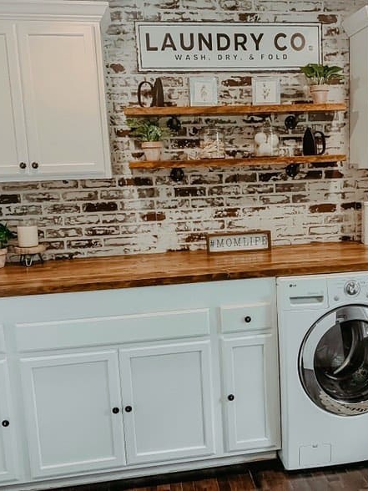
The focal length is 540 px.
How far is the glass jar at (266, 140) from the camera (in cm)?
293.6
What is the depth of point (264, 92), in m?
2.936
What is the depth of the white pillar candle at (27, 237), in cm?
278.5
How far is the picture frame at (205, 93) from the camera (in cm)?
292.8
